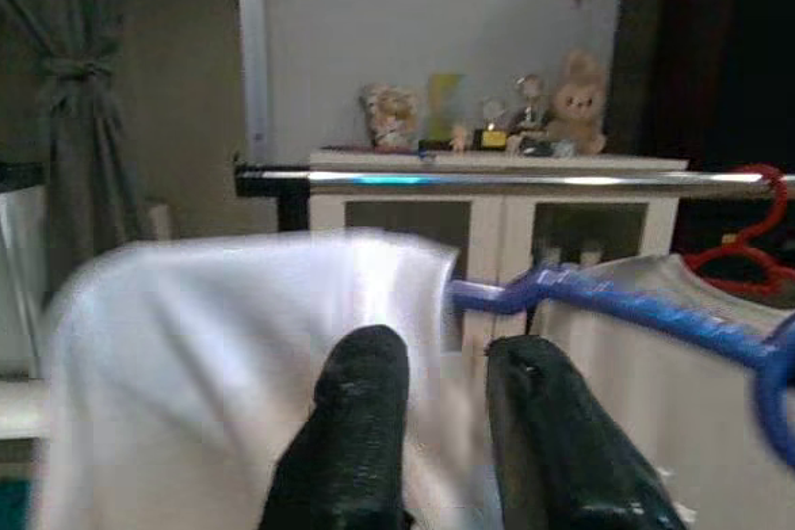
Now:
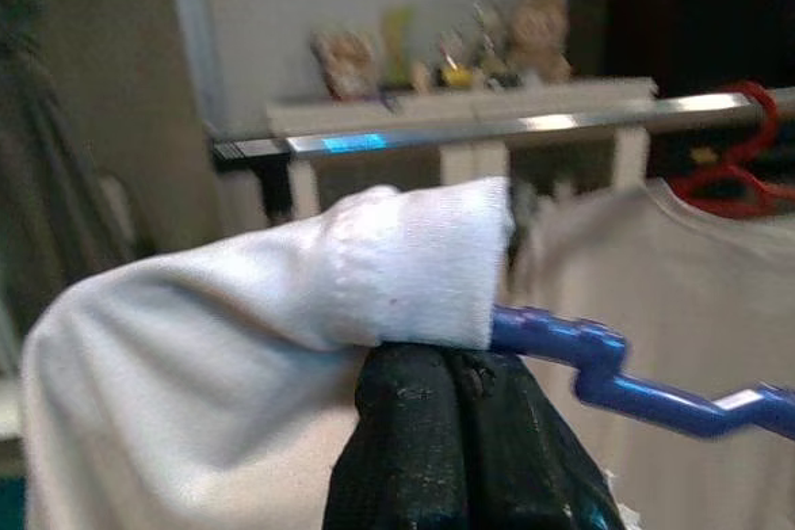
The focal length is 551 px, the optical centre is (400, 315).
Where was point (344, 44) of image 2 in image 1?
[391, 101]
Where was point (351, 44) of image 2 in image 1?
[397, 102]
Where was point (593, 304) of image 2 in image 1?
[599, 365]
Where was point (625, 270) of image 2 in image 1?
[632, 334]
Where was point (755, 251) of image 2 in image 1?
[763, 327]
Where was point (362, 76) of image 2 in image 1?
[404, 133]
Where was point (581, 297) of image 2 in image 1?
[587, 357]
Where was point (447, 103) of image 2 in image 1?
[481, 163]
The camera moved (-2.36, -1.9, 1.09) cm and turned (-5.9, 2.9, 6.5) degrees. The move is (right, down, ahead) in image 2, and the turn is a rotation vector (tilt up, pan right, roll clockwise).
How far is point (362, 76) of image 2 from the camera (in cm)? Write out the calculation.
Match in image 1: (404, 133)
Lens distortion: small
Corrected for the turn = (404, 133) rotated by (5.9, -2.9, -6.5) degrees = (351, 70)
Shift in x = 351 - 362 = -11 px
Pixels from centre = 351 - 400 = -49 px
Depth = (focal length * move right - pixels from centre * move ahead) / shift = (551 * (-2.36) - (-49) * 1.09) / (-11) = (-1300.36 - (-53.41)) / (-11) = -1246.95 / (-11) = 113.4 cm
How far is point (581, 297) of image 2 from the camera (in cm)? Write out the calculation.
Match in image 1: (587, 357)
Lens distortion: small
Corrected for the turn = (587, 357) rotated by (5.9, -2.9, -6.5) degrees = (557, 281)
Shift in x = 557 - 581 = -24 px
Pixels from centre = 557 - 400 = 157 px
Depth = (focal length * move right - pixels from centre * move ahead) / shift = (551 * (-2.36) - 157 * 1.09) / (-24) = (-1300.36 - 171.13) / (-24) = -1471.49 / (-24) = 61.3 cm
